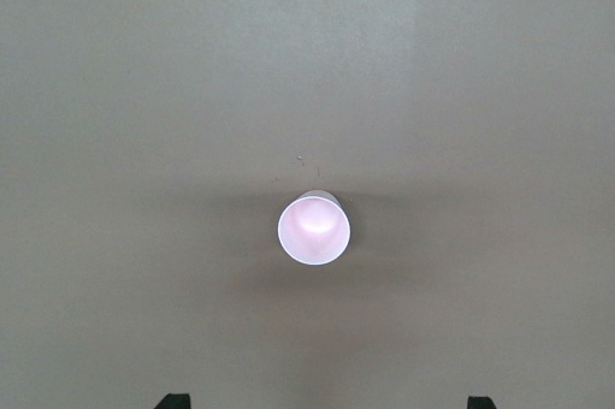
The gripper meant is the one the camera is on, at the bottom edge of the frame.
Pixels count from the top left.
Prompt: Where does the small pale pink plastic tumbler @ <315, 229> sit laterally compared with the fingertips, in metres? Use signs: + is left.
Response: +0.04

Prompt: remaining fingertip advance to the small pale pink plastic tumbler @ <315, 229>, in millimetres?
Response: 396

